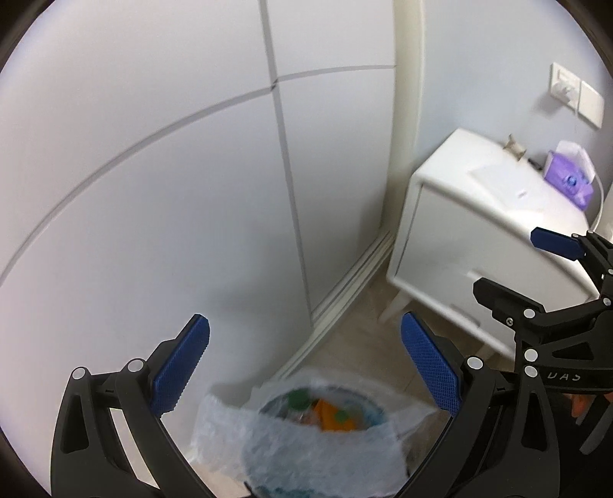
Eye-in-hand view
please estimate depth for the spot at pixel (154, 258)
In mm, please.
191 millimeters.

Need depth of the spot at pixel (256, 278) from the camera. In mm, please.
335 millimeters.

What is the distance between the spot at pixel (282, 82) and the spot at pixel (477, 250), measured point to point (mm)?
342 millimeters.

